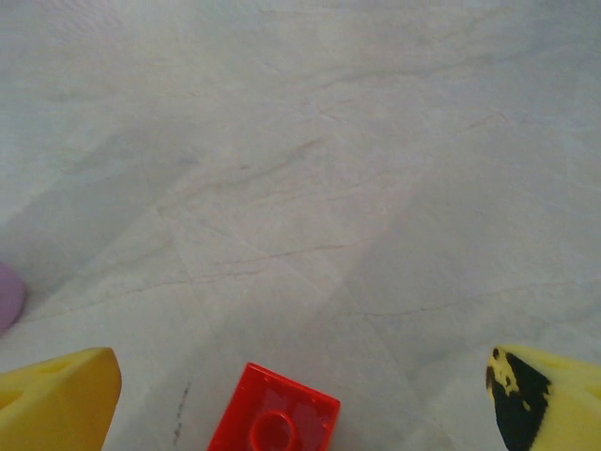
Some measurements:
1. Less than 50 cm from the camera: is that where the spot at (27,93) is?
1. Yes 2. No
1
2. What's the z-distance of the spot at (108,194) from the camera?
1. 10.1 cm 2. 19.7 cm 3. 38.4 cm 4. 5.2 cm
2
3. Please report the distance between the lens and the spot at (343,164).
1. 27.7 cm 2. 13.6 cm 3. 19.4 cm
3
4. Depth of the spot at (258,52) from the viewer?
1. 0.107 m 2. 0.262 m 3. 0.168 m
2
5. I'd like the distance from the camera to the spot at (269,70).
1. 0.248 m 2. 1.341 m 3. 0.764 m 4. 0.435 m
1
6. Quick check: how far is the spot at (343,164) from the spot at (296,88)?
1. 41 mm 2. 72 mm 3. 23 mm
2
